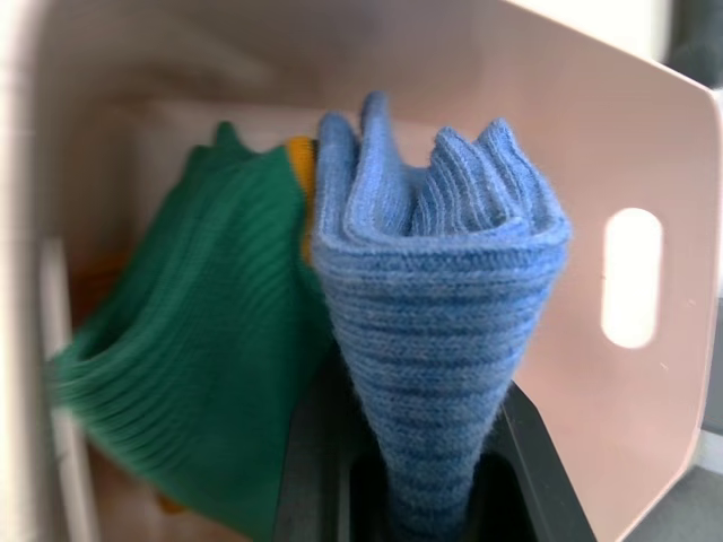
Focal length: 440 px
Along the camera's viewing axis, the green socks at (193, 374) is 0.079 m out.
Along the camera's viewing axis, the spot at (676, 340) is 0.206 m out.
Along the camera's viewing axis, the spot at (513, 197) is 0.066 m out.
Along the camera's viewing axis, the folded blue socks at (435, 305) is 0.051 m out.
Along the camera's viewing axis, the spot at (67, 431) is 0.069 m out.
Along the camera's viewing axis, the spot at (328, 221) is 0.061 m out.
